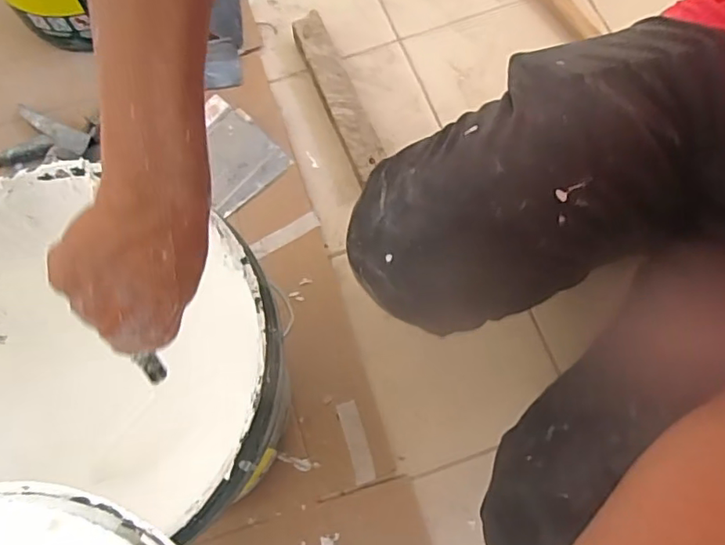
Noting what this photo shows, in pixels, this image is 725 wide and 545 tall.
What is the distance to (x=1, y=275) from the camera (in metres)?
0.488

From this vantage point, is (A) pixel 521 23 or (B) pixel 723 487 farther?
(A) pixel 521 23

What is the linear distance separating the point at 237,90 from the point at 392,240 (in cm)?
60.2

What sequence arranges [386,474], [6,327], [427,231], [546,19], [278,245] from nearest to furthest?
[427,231], [6,327], [386,474], [278,245], [546,19]

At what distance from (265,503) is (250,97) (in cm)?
57.6

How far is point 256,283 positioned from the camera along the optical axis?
1.296 feet

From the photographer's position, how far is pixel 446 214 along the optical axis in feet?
1.102

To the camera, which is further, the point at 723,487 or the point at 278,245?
the point at 278,245

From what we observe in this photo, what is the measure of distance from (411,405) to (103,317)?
441 mm

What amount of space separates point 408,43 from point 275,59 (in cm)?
20.9

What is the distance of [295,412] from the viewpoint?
0.673 metres

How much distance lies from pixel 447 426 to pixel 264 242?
1.123 ft

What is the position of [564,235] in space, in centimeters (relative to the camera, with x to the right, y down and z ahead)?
(13.0, -2.3, 36.5)

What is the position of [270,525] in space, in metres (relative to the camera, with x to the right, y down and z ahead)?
(-0.109, 0.297, 0.634)

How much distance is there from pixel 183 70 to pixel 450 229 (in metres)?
0.171

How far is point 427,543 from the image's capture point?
2.081 feet

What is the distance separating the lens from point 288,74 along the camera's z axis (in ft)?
2.853

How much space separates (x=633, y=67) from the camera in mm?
427

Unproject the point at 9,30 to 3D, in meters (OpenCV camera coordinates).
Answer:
(-0.595, -0.406, 0.923)

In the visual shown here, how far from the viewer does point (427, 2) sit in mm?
932

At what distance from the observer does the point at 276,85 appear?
2.823 ft

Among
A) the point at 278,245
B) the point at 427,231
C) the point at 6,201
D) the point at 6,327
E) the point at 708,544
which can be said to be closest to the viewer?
the point at 708,544

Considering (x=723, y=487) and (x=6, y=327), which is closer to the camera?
(x=723, y=487)
